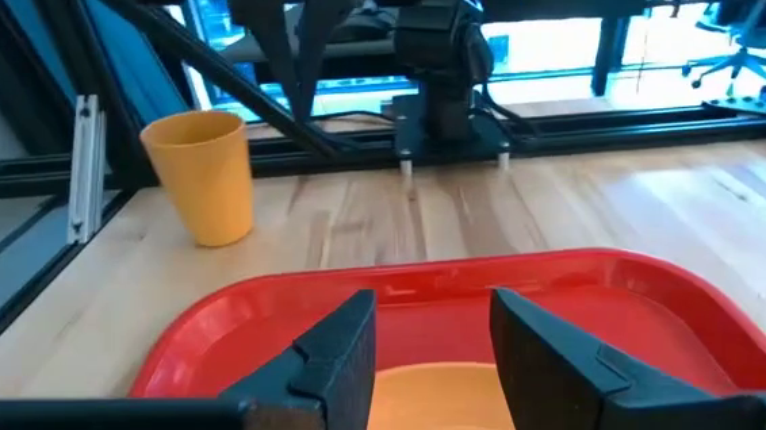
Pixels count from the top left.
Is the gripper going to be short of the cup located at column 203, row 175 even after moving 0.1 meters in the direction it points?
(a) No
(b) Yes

(b) Yes

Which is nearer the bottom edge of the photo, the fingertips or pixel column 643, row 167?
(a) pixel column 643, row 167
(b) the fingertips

(b) the fingertips

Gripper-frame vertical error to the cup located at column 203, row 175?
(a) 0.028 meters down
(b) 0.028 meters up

(a) 0.028 meters down

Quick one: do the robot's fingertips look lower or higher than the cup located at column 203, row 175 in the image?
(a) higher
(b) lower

(b) lower

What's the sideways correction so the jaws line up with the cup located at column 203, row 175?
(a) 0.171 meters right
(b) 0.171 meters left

(b) 0.171 meters left

